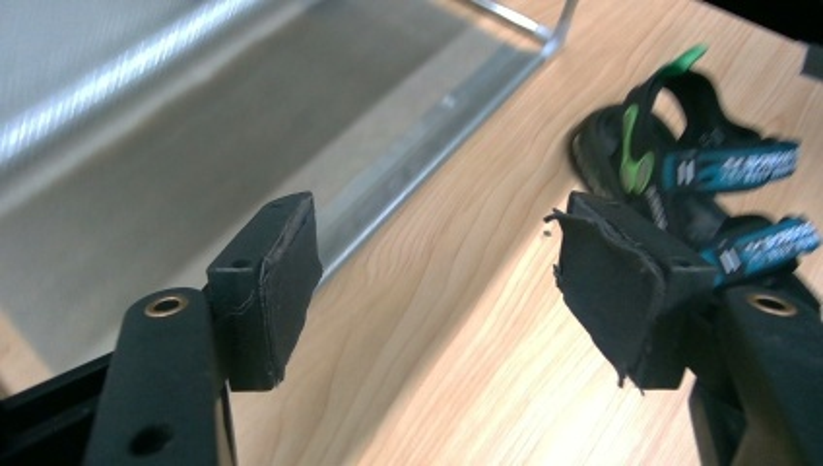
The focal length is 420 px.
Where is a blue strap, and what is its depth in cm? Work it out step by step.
Pixel: (709, 169)
Edges: (728, 150), (731, 191)
Apparent size = √((731 - 728)² + (191 - 150)²) = 41 px
Real size ≈ 2.2 cm
Depth = focal length × real size / apparent size = 420 × 2.2 / 41 = 22.5 cm
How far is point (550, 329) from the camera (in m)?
0.27
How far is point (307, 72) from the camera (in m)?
0.37
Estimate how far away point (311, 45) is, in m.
0.38
